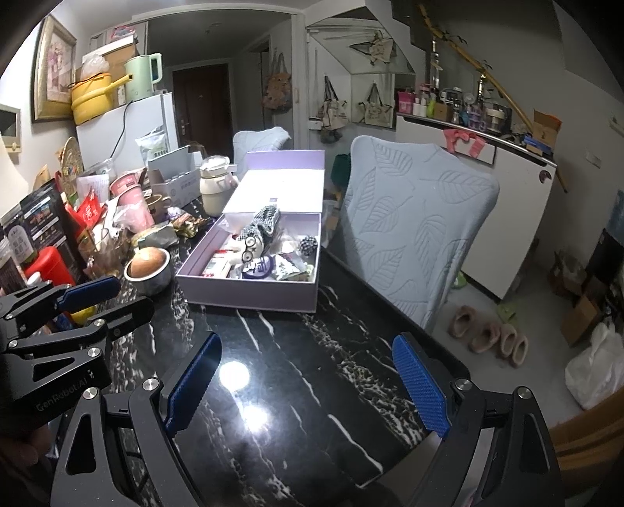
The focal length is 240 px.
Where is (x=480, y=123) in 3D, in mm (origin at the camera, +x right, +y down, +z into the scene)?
(1146, -946, 1073)

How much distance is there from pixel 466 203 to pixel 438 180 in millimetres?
101

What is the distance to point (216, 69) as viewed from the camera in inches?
102.26

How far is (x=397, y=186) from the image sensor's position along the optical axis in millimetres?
582

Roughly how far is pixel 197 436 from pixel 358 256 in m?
0.589

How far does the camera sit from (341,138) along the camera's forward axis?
2099mm

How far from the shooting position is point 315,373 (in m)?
0.277

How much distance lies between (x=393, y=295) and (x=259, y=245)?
0.373 meters

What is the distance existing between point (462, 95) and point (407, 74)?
1.865 feet

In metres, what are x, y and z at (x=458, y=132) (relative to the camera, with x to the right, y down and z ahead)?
(0.890, -0.790, 1.043)

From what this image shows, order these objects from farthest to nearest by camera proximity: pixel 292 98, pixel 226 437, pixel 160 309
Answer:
pixel 292 98
pixel 160 309
pixel 226 437

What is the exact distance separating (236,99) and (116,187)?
11.655ft

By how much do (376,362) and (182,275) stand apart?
322 mm

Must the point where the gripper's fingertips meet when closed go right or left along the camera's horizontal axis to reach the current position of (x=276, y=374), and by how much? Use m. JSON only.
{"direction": "left", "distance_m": 0.039}

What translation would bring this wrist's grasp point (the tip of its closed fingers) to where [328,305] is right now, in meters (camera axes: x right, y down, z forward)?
(0.032, 0.024, 0.237)

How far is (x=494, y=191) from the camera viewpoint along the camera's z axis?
366 millimetres

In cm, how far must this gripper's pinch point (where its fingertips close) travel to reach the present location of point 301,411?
16.6

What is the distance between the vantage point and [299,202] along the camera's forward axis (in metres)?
0.518

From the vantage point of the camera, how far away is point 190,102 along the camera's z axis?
274.5cm

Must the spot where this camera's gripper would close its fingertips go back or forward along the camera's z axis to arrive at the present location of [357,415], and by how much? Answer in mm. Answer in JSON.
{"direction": "forward", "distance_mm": 99}

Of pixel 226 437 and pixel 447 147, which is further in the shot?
pixel 447 147

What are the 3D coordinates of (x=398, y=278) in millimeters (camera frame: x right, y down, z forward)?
(232, 31, 583)

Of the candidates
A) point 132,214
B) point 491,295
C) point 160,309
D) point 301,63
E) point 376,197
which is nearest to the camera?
point 160,309

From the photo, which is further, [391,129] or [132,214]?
[391,129]

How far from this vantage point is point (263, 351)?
11.91 inches

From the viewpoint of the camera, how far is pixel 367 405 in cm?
23.8

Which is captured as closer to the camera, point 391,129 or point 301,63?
point 301,63
